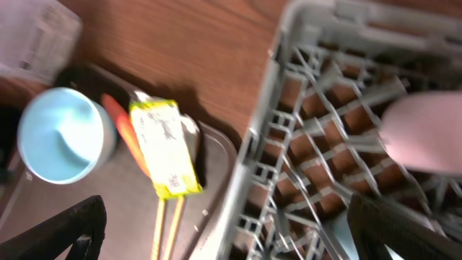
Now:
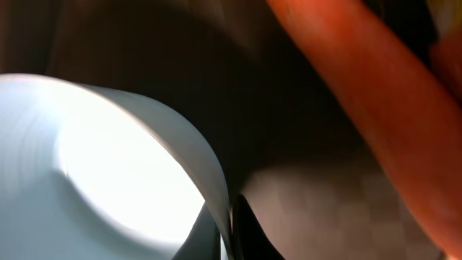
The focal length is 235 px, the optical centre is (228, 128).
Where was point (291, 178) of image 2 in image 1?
[119, 160]
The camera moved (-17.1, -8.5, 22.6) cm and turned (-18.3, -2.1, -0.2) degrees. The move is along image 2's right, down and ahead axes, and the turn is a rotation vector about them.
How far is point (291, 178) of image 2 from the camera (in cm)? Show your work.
In image 1: (119, 160)
Lens distortion: small
Corrected for the turn = (119, 160) rotated by (18.3, 2.1, 0.2) degrees = (129, 84)
Disparity in x = 129 − 291 = -162 px
Pixels from centre = 129 − 228 = -99 px
Depth = (focal length × move right − pixels from centre × move ahead) ÷ disparity = (235 × (-17.1) − (-99) × 22.6) ÷ (-162) = (-4018.5 − (-2237.4)) ÷ (-162) = -1781.1 ÷ (-162) = 11.0 cm
